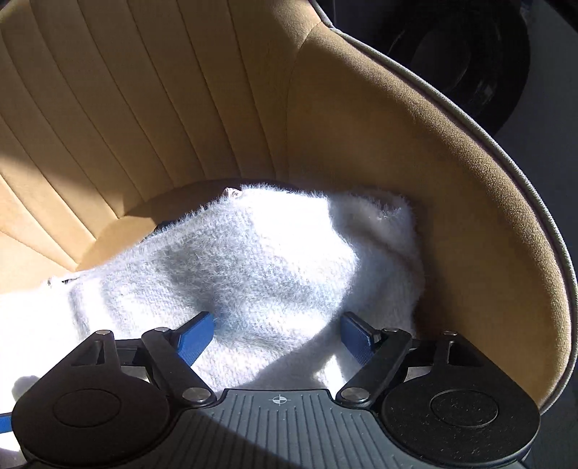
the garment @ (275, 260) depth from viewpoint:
5.3 in.
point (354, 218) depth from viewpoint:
5.7 in.
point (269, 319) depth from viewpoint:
5.5 in.
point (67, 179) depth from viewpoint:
10.1 in.
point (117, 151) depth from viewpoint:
10.6 in.
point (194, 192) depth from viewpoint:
12.9 in.
